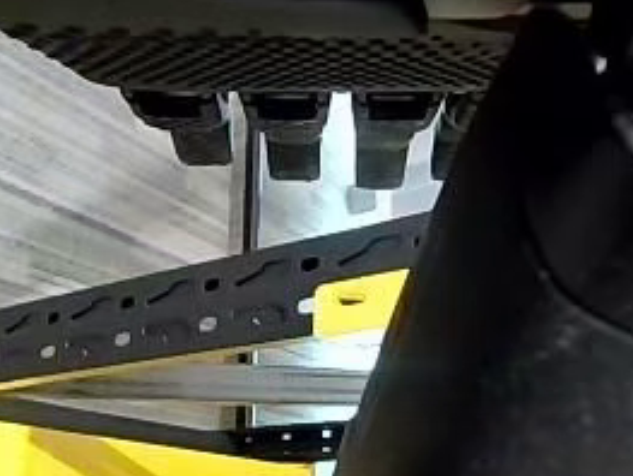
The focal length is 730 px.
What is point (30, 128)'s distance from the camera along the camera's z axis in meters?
0.78

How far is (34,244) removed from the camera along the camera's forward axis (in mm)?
764

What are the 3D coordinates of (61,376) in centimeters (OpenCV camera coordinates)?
(-13.7, 7.4, 40.3)

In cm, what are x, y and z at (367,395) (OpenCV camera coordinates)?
(0.5, 1.5, 7.0)

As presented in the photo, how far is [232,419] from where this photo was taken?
900mm

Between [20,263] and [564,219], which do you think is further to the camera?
[20,263]

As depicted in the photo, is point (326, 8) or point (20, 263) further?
point (20, 263)

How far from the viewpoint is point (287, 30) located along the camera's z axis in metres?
0.06

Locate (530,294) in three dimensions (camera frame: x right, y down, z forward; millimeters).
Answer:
(16, 4, 53)

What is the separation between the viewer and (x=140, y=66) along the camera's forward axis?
0.283 ft

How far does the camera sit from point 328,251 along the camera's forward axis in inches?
12.94

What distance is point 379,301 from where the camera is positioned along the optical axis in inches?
12.04

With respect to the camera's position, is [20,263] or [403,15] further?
[20,263]

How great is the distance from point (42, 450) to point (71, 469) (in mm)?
29

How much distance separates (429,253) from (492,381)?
13mm

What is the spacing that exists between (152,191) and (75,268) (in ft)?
0.48

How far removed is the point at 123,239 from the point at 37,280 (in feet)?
0.40

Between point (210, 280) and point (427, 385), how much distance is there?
306mm

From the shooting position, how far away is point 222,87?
95 millimetres

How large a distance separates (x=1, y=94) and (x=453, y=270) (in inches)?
30.85

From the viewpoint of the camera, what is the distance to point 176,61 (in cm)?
8.4
